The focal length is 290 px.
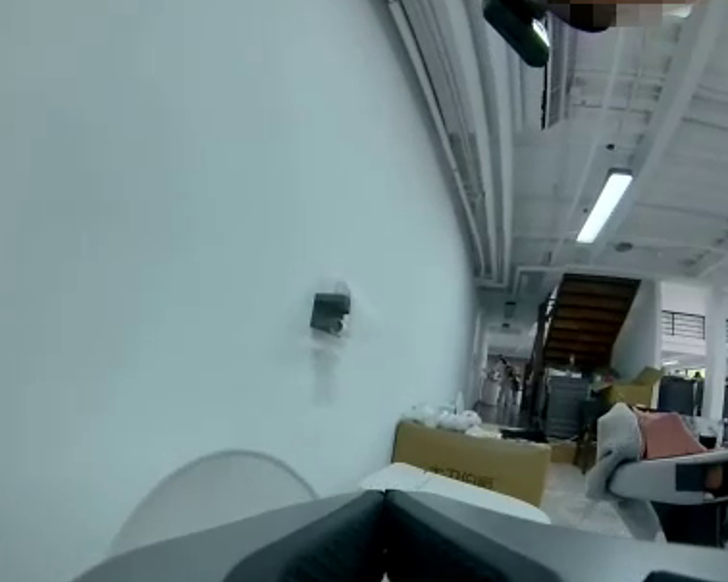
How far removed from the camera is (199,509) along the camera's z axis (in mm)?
198

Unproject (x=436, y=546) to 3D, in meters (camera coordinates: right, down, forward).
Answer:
(0.020, 0.072, 0.061)

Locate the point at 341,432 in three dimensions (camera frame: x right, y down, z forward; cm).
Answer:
(-9.0, 53.2, 101.2)

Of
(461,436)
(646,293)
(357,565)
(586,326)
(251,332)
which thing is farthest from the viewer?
(586,326)

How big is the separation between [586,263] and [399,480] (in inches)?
168.61

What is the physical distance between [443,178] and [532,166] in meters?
1.039

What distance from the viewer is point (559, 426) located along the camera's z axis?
3.140 meters

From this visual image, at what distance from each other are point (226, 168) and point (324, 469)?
3.137ft

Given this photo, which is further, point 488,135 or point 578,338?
point 578,338

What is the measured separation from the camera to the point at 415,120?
170.9 cm

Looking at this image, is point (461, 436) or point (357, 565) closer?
point (357, 565)

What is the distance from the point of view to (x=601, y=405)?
290.3 centimetres

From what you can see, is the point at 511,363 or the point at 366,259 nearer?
the point at 366,259

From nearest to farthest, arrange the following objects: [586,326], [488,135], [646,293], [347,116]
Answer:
[347,116] → [488,135] → [646,293] → [586,326]

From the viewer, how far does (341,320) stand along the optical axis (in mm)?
832

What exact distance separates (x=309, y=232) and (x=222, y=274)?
0.331 m

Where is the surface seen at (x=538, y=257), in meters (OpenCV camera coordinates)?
(2.562, -0.582, 3.957)

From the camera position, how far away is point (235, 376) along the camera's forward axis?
2.047 feet

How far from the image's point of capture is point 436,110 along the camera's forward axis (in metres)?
1.762

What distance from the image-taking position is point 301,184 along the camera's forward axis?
2.768ft

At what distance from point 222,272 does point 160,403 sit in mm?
296

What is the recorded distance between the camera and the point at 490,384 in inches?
183.31

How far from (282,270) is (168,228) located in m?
0.320
